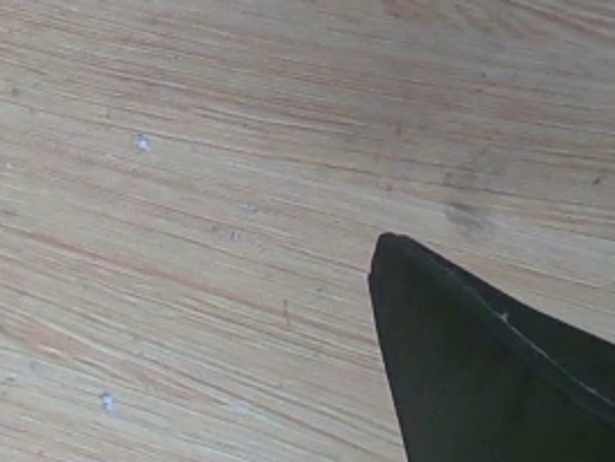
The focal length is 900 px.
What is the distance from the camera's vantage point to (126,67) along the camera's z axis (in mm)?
284

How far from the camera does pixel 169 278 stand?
280 mm

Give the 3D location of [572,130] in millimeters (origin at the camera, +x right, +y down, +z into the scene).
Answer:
(76, -30, 275)

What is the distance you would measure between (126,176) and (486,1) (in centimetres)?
12.5

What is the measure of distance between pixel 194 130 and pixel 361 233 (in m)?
0.061

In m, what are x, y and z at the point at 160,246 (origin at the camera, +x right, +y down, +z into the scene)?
(-0.048, 0.005, 0.281)

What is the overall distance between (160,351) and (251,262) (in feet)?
0.131

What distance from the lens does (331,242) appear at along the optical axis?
0.278 metres

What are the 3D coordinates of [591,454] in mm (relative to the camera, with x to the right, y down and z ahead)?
(23, 18, 81)

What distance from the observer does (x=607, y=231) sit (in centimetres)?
27.3

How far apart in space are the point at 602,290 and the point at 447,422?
167 millimetres

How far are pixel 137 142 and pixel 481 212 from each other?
108 mm

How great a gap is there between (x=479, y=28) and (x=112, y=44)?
0.382 feet

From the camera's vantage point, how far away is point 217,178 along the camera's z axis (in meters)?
0.281

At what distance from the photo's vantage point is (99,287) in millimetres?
281

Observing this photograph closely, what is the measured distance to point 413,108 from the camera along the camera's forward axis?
27.8 cm

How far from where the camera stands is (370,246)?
0.277m

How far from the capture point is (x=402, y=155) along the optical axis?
0.910 feet
